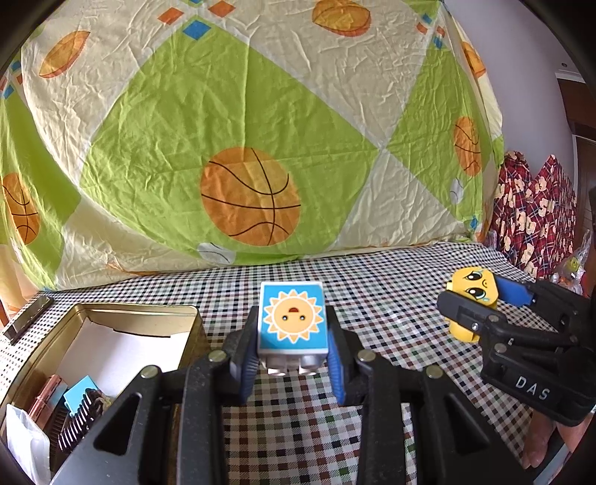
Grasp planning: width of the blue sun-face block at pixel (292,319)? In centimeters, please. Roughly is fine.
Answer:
Approximately 3 centimeters.
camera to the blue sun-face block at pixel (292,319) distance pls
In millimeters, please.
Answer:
Estimated at 100 millimeters.
